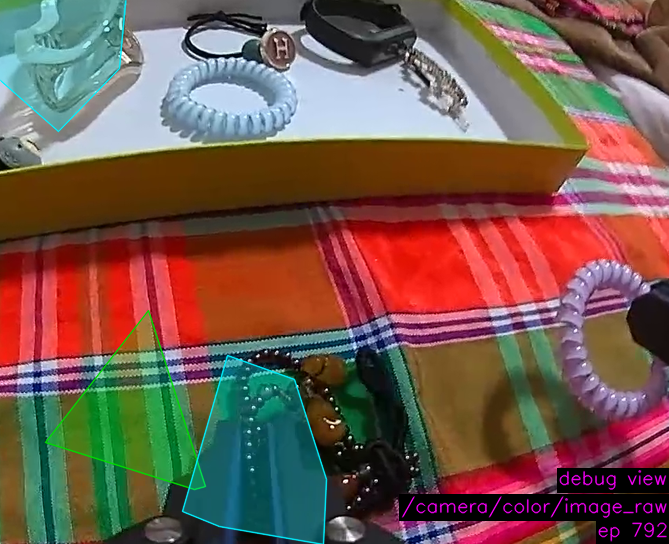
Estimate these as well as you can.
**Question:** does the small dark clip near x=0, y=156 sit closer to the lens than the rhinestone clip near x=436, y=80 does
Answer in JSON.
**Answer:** {"answer": true}

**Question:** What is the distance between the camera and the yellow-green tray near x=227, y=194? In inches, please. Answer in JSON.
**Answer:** {"answer_in": 6.1}

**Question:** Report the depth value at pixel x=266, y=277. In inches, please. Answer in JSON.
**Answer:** {"answer_in": 6.0}

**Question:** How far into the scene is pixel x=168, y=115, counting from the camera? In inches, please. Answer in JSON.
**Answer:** {"answer_in": 7.3}

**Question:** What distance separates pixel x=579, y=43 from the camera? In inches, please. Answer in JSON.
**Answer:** {"answer_in": 19.2}

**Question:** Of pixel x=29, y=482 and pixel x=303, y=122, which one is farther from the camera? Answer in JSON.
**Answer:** {"answer": "pixel x=303, y=122"}

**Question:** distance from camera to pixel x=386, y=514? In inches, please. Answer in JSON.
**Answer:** {"answer_in": 4.7}

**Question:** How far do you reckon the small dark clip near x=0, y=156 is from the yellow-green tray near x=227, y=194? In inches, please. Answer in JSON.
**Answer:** {"answer_in": 3.2}

